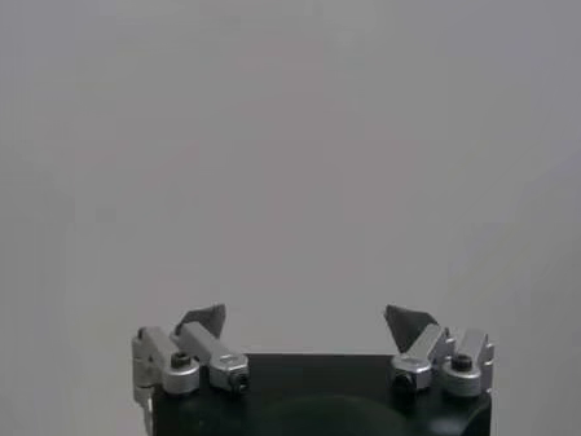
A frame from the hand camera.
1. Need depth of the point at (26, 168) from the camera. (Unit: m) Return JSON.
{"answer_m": 0.45}
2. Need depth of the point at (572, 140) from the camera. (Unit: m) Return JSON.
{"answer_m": 0.44}
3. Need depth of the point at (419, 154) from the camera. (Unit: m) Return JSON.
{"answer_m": 0.44}
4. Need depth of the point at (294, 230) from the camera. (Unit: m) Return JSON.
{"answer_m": 0.46}
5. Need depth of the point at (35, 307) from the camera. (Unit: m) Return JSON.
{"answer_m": 0.46}
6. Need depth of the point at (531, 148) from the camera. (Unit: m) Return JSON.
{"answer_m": 0.44}
